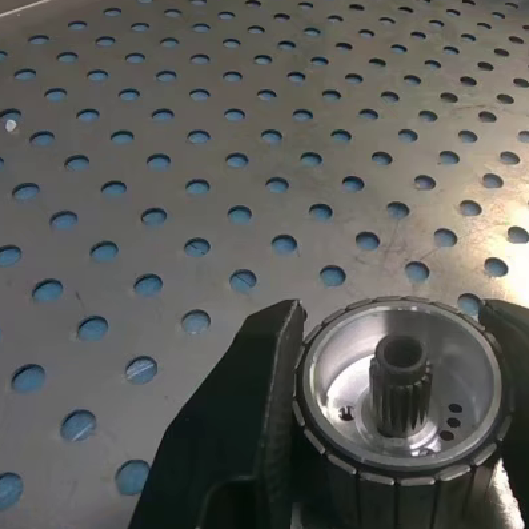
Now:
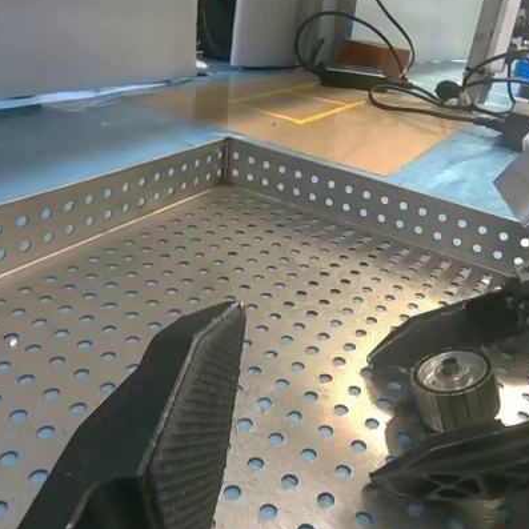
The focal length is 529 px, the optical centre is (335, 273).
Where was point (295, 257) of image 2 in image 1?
[452, 22]
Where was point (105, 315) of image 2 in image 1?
[158, 92]
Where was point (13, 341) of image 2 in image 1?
[9, 127]
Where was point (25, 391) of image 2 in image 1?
[20, 213]
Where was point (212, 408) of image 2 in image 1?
on the gripper
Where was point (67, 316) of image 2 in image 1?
[98, 88]
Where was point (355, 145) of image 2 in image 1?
out of view
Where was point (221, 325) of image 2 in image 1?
on the gripper
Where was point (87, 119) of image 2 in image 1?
out of view
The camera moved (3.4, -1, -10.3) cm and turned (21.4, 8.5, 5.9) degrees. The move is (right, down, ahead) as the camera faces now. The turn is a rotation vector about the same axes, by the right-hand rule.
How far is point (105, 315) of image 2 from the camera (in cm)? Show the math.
Same point in image 1: (158, 92)
Lens distortion: small
Without the rotation = (158, 92) rotated by (-21.4, -8.5, -5.9) degrees = (68, 315)
Disparity in x = 68 − 105 = -37 px
Pixels from centre = 68 − 335 = -267 px
Depth = (focal length × move right − pixels from centre × move ahead) / disparity = (529 × 3.4 − (-267) × (-10.3)) / (-37) = (1798.6 − 2750.1) / (-37) = -951.5 / (-37) = 25.7 cm
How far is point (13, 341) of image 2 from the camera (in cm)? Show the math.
Same point in image 1: (9, 127)
Lens distortion: too large to triangulate
Estimated depth ≈ 24.0 cm
